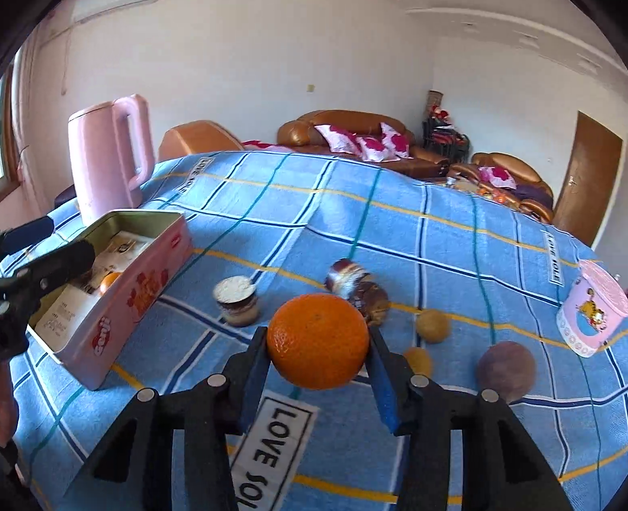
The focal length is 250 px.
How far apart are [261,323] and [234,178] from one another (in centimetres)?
28.0

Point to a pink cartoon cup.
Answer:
[593, 314]

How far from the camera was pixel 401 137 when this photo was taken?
2712mm

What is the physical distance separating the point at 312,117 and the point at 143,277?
2.576 m

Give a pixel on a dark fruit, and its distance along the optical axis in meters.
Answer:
(506,370), 0.112 meters

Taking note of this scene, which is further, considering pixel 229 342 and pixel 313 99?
pixel 313 99

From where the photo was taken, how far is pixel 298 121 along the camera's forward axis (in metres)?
2.256

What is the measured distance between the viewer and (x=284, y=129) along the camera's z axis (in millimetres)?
2272

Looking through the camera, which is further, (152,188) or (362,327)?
(152,188)

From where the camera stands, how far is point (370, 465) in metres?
0.100

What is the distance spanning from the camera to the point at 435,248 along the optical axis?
0.917ft

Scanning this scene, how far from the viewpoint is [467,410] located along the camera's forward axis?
0.193ft

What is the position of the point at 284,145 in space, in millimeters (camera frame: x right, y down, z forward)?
(-288, -1093, 2271)

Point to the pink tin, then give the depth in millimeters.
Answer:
(124, 302), 153 millimeters

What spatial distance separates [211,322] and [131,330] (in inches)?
3.00

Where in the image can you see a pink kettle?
[108, 160]

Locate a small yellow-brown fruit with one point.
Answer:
[432, 325]

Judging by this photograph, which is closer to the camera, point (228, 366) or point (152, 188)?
point (228, 366)

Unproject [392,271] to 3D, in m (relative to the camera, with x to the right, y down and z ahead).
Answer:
(0.081, 0.016, 0.246)

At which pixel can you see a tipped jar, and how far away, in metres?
(345, 275), 0.197 metres

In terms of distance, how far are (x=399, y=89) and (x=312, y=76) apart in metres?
1.549

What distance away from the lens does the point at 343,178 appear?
1.146 ft

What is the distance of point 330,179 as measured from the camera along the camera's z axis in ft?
1.152
